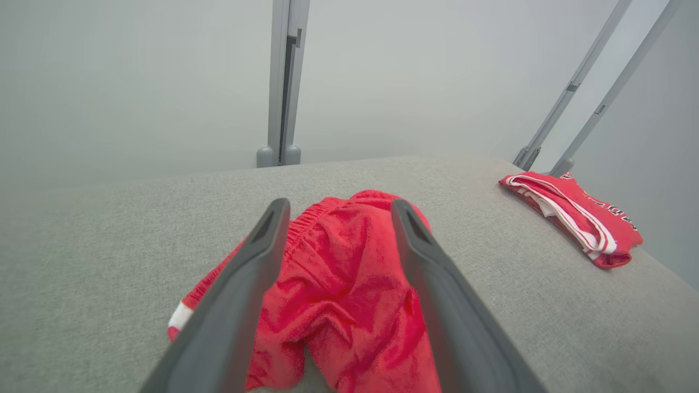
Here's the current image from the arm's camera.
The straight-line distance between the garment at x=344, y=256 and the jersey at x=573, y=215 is 39.8 cm.
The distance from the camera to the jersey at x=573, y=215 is 37.2 cm.
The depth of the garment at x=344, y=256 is 14.2 cm.
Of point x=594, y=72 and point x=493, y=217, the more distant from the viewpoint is point x=594, y=72.
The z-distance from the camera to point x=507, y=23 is 69.7 cm.
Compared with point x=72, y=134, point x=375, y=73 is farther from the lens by 17.6 cm.
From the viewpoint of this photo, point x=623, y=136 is 89.6 cm away.
